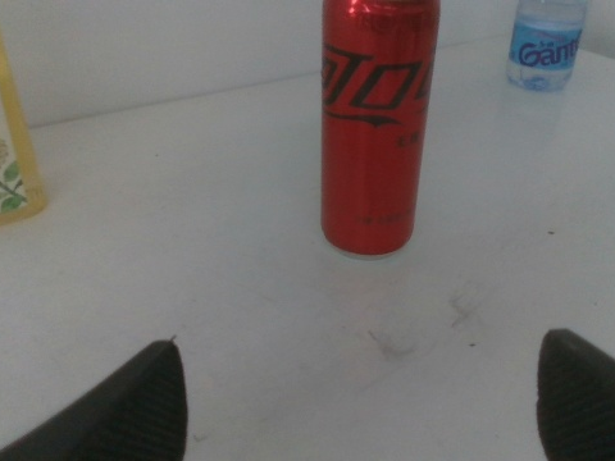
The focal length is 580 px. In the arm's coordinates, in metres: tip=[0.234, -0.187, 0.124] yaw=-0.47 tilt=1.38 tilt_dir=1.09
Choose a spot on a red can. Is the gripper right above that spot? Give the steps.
Red can: at (378, 31)
Spot straight below the gripper: below the image
Offset right in the image ≈ 0.014 m
Offset up in the image ≈ 0.182 m
Image right, in the arm's axes = (cos(yaw), sin(yaw)) = (cos(-0.47), sin(-0.47)) = (0.892, -0.453)
Image up, in the arm's axes = (-sin(yaw), cos(yaw)) = (0.453, 0.892)
Move = offset right × image right + offset up × image up = 0.014 × (0.892, -0.453) + 0.182 × (0.453, 0.892) = (0.095, 0.156) m
New position = tip + move = (0.234, -0.187) + (0.095, 0.156) = (0.329, -0.031) m
Length of the move = √(0.095² + 0.156²) = 0.183 m
Lined up (within 0.02 m)? 0.183 ≥ 0.02, so no
